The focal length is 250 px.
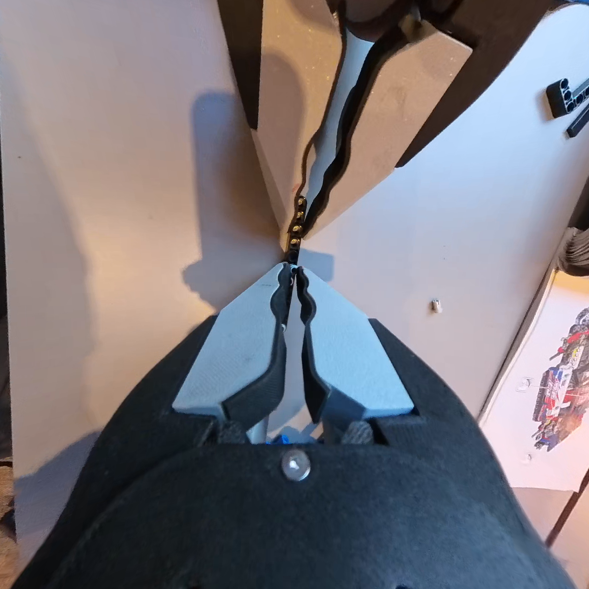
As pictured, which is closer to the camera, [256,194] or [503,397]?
[256,194]

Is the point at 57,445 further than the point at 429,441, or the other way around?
the point at 57,445

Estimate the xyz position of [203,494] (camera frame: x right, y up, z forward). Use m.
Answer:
(-0.017, -0.037, 0.045)

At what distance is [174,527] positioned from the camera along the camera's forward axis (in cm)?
4.2

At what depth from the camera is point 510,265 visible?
0.662ft

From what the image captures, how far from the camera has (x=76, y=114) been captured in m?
0.12

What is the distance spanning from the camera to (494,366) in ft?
0.75

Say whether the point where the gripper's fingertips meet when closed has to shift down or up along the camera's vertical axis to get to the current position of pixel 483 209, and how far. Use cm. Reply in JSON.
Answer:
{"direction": "up", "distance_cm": 4.9}

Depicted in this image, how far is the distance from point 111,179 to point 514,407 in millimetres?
378

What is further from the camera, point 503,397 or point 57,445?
point 503,397

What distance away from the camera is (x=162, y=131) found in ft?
0.43

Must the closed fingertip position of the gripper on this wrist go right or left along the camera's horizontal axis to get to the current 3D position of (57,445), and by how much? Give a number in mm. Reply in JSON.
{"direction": "left", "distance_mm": 153}

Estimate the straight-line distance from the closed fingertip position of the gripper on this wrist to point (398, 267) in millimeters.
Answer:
81

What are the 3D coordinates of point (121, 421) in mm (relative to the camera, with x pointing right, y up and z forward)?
(-42, -31, 61)

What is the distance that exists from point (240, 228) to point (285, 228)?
2.9cm

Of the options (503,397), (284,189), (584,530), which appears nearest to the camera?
(284,189)

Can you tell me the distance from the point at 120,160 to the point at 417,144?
0.14 m

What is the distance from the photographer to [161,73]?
0.406 ft

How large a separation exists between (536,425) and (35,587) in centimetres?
38.1

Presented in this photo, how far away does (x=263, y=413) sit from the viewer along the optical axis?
72mm

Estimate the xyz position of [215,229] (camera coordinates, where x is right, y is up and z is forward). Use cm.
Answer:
(-4.7, 3.9, 14.8)

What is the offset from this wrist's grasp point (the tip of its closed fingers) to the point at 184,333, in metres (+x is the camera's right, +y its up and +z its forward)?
(-0.071, -0.040, 0.007)

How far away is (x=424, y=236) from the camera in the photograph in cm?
17.9

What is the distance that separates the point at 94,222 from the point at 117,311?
51 millimetres

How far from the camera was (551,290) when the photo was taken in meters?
0.21

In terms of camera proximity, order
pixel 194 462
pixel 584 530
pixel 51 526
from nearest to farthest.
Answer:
pixel 194 462, pixel 51 526, pixel 584 530

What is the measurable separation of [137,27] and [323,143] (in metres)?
0.10
